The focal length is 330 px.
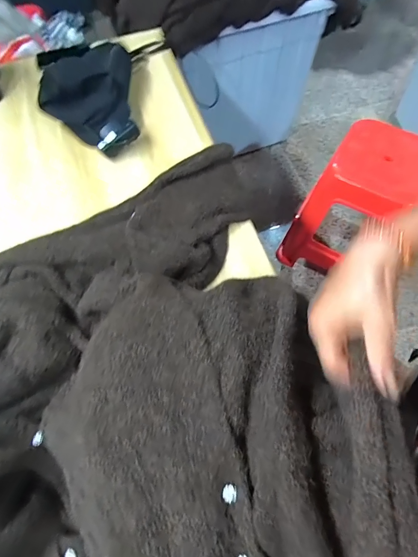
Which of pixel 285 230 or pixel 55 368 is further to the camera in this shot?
pixel 285 230

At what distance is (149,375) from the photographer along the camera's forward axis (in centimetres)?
35.9

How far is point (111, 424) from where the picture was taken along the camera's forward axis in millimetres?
327

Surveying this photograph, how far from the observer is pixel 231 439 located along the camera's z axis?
0.327 metres

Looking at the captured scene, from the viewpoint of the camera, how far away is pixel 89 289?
1.855 ft

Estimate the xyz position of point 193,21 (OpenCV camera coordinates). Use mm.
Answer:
(-48, -809, 1036)

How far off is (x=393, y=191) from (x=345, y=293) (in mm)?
860

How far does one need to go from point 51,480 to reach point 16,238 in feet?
1.683

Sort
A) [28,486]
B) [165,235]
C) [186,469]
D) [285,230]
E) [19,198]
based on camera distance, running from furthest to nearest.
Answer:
[285,230] > [19,198] > [165,235] > [28,486] > [186,469]

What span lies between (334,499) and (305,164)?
63.31 inches

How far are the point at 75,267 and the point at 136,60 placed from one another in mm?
641

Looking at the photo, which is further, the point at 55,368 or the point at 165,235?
the point at 165,235

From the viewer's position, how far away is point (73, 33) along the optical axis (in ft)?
3.155

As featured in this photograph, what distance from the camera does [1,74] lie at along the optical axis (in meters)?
0.900

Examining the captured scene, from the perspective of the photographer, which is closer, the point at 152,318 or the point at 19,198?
the point at 152,318

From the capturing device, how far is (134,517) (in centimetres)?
30.6

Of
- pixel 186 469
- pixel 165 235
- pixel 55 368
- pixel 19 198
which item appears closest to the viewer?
pixel 186 469

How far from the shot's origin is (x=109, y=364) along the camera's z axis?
14.34 inches

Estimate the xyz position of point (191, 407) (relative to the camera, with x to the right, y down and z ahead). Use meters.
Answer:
(-0.019, 0.137, 0.344)

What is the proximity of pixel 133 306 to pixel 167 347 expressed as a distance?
85mm

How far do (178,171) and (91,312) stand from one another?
0.344m

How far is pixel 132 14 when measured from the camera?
3.422 ft

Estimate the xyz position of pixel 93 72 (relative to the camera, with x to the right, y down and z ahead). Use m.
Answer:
(-0.259, -0.462, 0.739)
